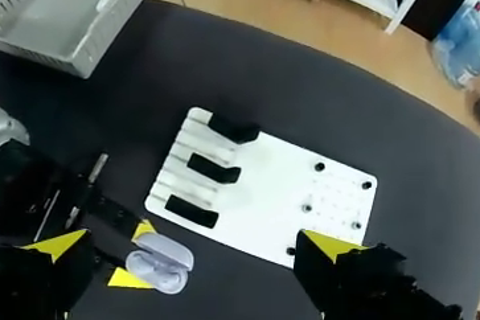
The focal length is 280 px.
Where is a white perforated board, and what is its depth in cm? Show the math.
Pixel: (280, 197)
Edge pixels: (242, 250), (285, 141)
Span in the image = sqrt((285 - 242)^2 + (250 - 141)^2) = 117 px
Actual span ≈ 15.6 cm
Depth = focal length * actual span / span in the image = 280 * 15.6 / 117 = 37.3 cm
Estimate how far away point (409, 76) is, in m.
1.288
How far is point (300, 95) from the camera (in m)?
0.407
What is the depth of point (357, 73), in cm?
42.1
